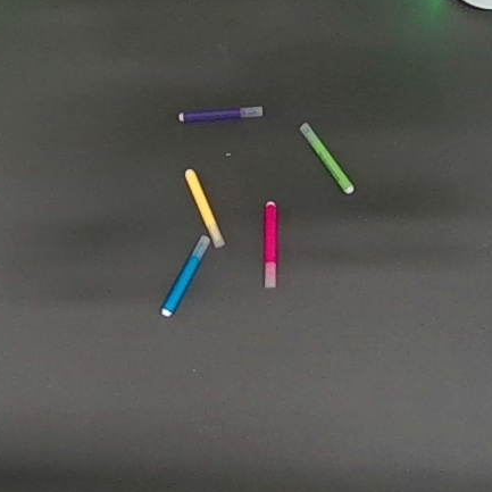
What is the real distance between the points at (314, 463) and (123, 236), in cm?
42.0
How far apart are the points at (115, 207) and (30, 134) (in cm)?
19.0
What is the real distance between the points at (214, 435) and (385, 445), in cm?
23.0
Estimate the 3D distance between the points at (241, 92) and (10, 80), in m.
0.38
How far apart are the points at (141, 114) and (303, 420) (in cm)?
53.4
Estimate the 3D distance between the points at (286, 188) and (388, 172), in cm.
15.6
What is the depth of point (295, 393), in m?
1.02
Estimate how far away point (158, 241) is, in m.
1.11
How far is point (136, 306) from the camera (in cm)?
107.8
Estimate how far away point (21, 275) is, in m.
1.10
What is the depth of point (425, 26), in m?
1.22
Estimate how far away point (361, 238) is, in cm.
109.8
